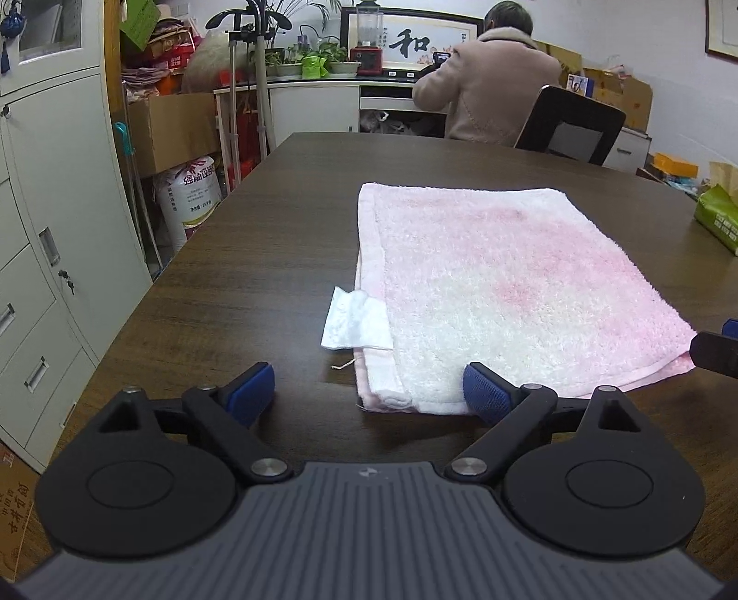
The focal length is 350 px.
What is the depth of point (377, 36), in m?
1.494
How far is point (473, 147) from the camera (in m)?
0.553
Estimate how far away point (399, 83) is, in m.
1.325
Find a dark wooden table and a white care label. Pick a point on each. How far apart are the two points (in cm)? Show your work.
Dark wooden table: pixel (258, 259), depth: about 24.2 cm
White care label: pixel (355, 326), depth: about 17.4 cm
Offset in the image plane: about 8.4 cm
Depth offset = 24.2 - 17.4 = 6.8 cm
Straight-line distance = sqrt(offset in the image plane^2 + depth offset^2) = sqrt(8.4^2 + 6.8^2) = 10.8 cm
